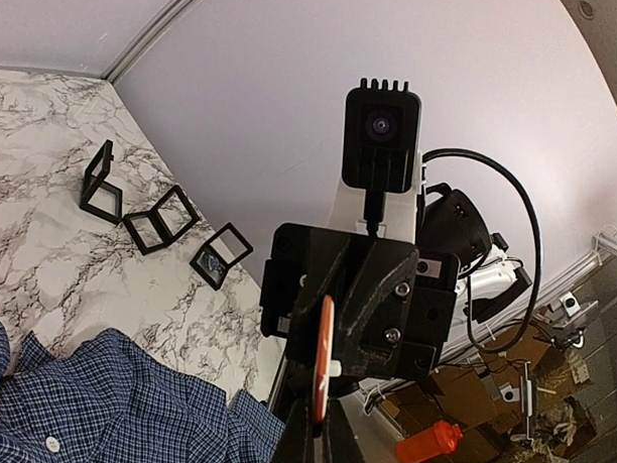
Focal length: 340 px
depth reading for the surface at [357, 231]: 175 millimetres
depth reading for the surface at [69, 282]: 326 millimetres
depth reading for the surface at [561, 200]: 612 millimetres
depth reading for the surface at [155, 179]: 609 millimetres
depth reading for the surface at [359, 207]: 173 millimetres
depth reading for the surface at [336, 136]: 652 millimetres
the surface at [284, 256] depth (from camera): 182 millimetres
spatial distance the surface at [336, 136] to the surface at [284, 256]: 515 millimetres
